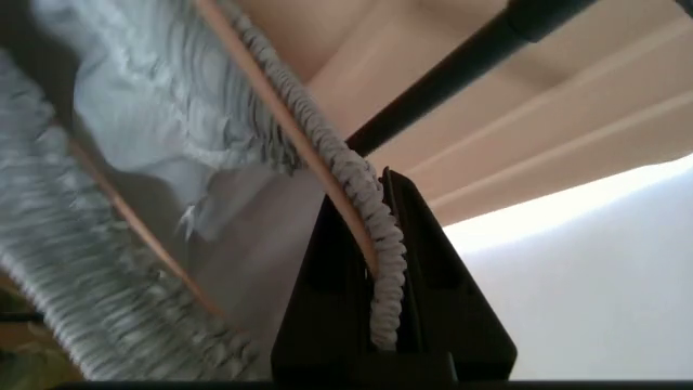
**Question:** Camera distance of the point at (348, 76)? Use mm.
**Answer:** 567 mm.

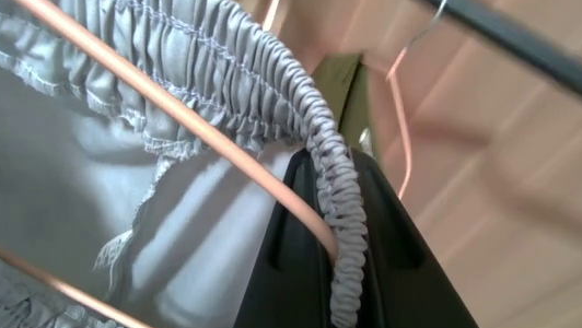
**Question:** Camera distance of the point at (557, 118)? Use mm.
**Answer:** 459 mm.

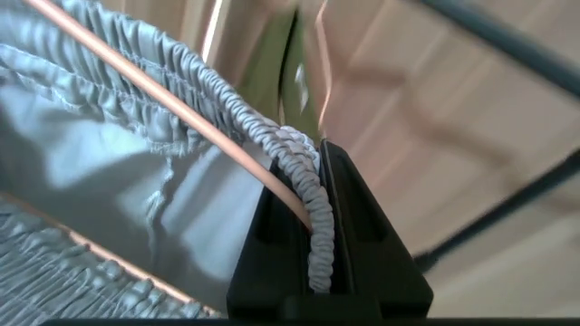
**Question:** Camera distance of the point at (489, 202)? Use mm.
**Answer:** 646 mm.

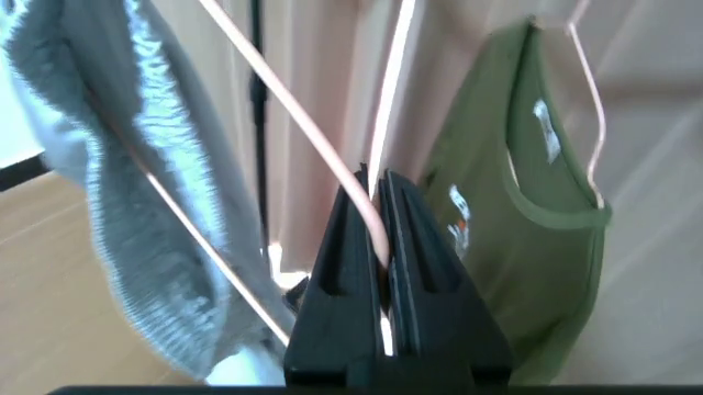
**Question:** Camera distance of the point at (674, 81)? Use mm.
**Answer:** 430 mm.

